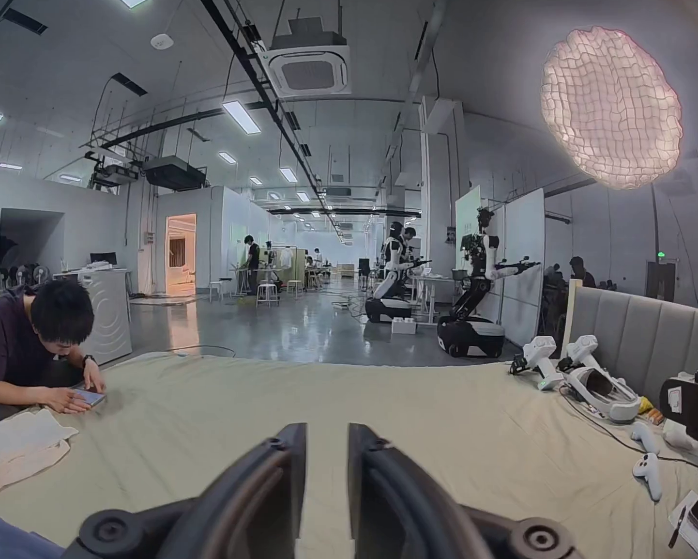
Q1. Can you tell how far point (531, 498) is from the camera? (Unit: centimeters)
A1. 30.8 cm

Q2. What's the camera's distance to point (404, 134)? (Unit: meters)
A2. 6.373 m

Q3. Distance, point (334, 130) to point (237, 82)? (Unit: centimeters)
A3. 337.2 cm

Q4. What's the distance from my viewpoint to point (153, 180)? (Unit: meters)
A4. 5.562 m

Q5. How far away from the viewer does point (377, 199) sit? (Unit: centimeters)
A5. 756.4 cm

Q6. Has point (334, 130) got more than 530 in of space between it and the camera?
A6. no

